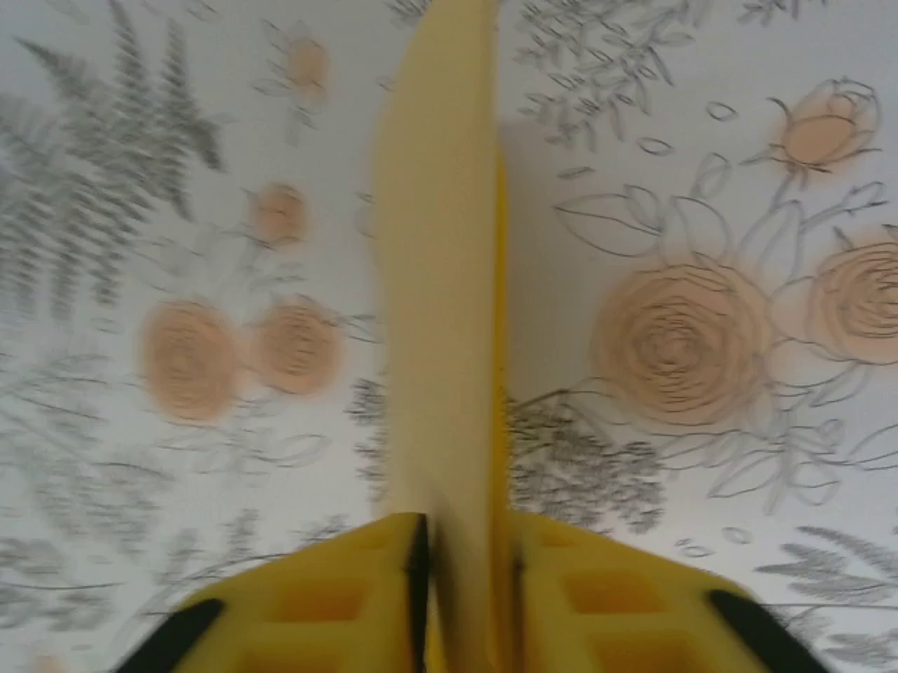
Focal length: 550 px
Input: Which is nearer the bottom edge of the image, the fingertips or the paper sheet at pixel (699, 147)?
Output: the fingertips
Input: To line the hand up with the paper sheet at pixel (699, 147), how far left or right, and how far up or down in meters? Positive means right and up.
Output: 0.055, 0.056
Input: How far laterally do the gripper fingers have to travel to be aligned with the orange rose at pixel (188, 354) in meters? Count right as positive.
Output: -0.088
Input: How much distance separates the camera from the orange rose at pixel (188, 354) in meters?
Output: 0.176
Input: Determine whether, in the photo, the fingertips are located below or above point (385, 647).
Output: above
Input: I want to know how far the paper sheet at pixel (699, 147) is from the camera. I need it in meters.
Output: 0.125
